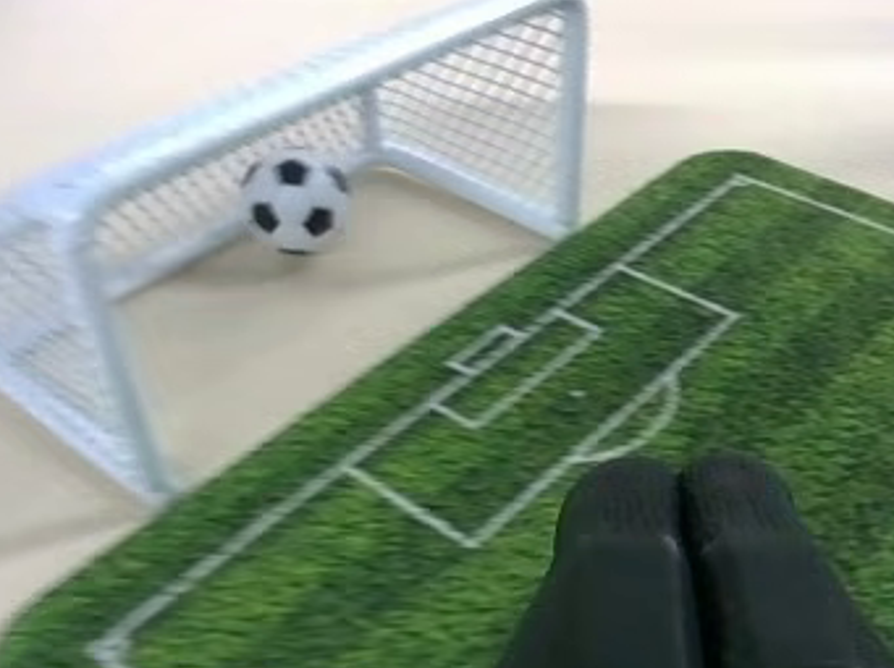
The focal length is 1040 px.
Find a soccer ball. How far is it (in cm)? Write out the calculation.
Position in the image: (297, 205)
Endpoints: (242, 201), (349, 201)
Size in the image = 349 - 242 = 107 px
Real size ~ 2.2 cm
Distance from the camera = focal length * real size / size in the image = 1040 * 2.2 / 107 = 21.4 cm
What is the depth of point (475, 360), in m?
0.196
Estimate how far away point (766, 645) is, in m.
0.069
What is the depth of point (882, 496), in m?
0.166
